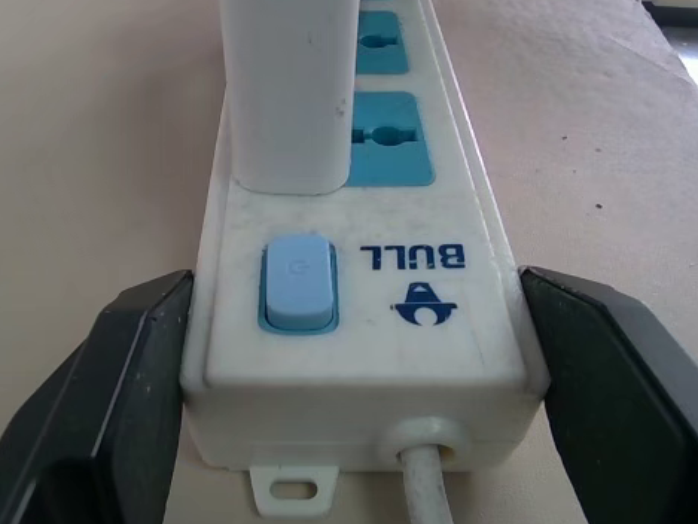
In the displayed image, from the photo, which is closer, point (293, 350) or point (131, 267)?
point (293, 350)

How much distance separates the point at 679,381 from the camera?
0.068 m

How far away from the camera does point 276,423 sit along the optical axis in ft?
0.306

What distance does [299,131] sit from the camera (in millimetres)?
105

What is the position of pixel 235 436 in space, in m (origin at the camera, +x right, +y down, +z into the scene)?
(-0.019, 0.029, 0.096)

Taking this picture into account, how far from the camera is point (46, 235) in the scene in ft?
0.444

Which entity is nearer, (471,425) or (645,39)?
(471,425)

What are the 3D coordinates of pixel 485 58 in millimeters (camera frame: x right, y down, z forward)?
(47, -70, 205)

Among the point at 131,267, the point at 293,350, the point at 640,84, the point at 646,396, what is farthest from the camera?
the point at 640,84

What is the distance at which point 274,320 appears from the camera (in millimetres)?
92

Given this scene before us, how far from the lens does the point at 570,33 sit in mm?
222

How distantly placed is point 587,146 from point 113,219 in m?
0.135

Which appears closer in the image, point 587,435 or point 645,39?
point 587,435

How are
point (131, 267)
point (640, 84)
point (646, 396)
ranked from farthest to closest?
1. point (640, 84)
2. point (131, 267)
3. point (646, 396)

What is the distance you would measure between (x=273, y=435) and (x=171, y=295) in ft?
0.093

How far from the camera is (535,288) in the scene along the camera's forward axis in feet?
0.319

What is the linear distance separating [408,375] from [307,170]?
0.146ft

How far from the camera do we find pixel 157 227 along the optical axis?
5.57 inches

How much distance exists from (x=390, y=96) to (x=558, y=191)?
0.183 feet

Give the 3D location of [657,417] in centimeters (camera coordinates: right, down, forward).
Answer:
(3.3, 1.7, 6.6)

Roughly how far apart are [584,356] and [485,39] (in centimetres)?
16.2

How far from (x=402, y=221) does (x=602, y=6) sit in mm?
187

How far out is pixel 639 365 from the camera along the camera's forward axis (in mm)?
70
